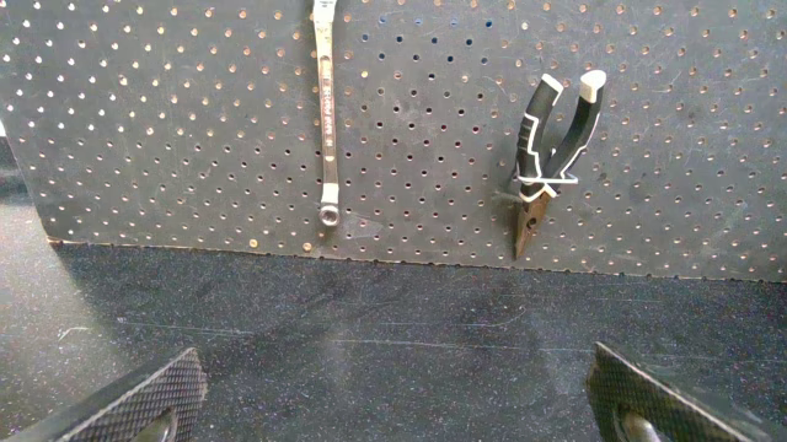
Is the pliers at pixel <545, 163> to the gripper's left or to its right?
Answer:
Should be right.
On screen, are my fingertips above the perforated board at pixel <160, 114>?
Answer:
No.
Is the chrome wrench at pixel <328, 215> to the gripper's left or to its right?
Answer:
Should be left.
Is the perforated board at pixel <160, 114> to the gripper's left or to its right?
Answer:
Should be left.
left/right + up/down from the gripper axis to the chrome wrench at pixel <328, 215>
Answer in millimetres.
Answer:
Go 67 millimetres left and 82 millimetres down.
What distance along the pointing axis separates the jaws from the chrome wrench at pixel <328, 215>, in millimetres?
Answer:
251 millimetres.
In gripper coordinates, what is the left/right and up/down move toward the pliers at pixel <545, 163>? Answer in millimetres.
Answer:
Move the gripper 114 millimetres right and 28 millimetres down.
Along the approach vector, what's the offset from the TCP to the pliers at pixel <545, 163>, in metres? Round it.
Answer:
Close to 0.25 metres.
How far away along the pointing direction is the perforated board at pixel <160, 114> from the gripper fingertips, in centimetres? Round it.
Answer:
25 centimetres along the approach axis.
